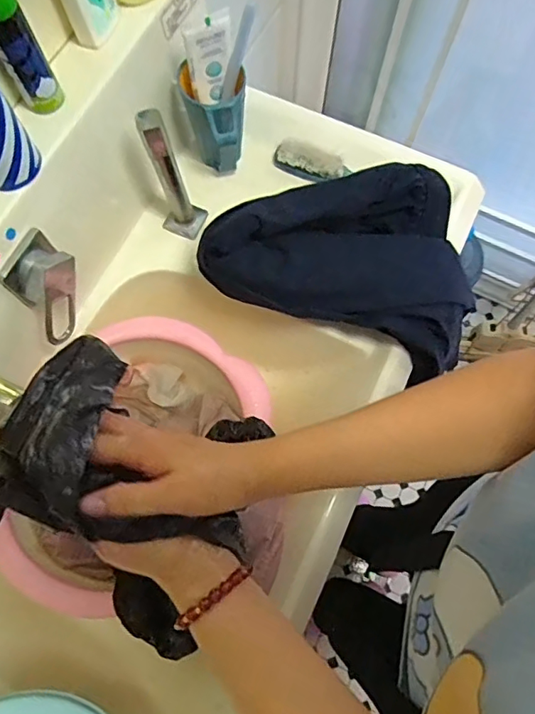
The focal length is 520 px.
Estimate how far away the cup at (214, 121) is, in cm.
60.6
